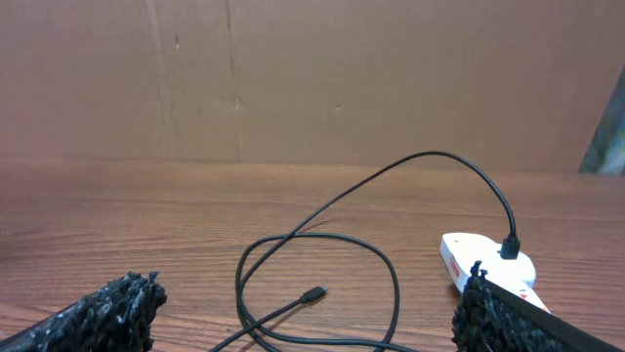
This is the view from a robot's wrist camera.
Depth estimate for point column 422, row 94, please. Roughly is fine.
Approximately 22 in.
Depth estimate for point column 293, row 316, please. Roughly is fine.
Approximately 12 in.
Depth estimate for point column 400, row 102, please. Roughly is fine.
Approximately 23 in.
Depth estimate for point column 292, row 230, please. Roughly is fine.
Approximately 17 in.
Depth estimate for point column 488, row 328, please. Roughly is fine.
Approximately 3 in.
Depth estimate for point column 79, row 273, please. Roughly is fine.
Approximately 14 in.
